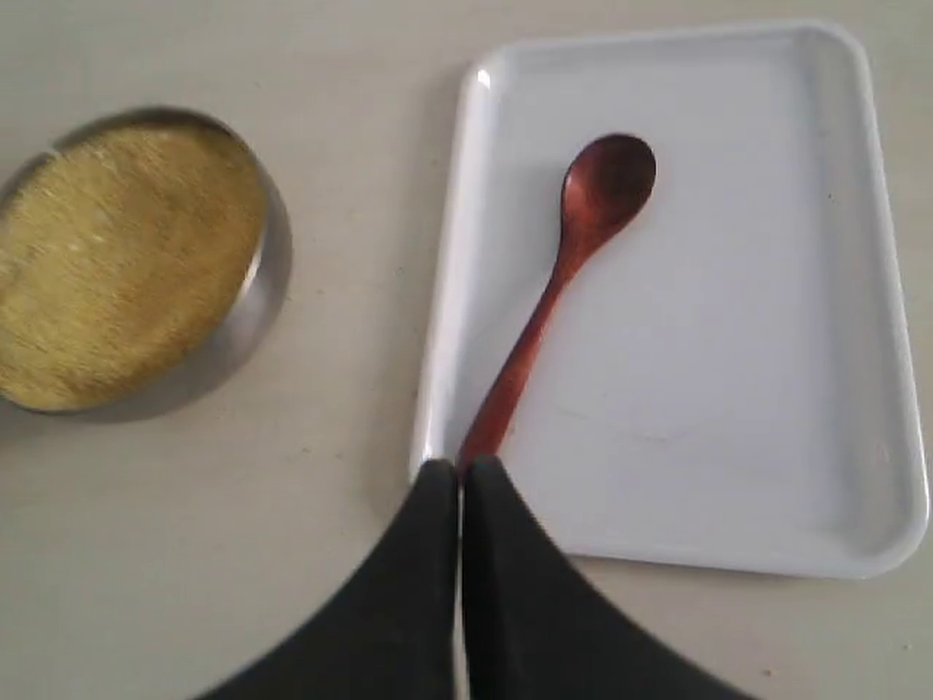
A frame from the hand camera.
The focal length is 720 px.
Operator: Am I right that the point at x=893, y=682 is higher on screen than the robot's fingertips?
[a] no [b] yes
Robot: a
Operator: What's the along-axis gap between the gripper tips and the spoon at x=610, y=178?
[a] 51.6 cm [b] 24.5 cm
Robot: b
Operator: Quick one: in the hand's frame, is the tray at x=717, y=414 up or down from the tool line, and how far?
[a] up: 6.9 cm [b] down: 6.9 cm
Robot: b
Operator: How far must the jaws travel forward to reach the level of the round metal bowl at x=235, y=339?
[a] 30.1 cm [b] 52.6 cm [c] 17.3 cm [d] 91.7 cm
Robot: c
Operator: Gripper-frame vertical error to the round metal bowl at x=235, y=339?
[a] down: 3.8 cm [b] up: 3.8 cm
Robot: a
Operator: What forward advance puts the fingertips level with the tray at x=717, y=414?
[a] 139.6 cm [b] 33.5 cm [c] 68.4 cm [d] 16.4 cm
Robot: d
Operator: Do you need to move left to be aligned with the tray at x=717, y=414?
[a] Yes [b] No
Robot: b
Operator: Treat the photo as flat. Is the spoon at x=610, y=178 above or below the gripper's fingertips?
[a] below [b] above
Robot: b
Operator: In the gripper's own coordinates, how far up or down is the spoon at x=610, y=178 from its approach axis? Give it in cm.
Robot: Up: 1.5 cm
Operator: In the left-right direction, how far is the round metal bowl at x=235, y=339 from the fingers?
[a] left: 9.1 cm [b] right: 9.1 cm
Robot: a
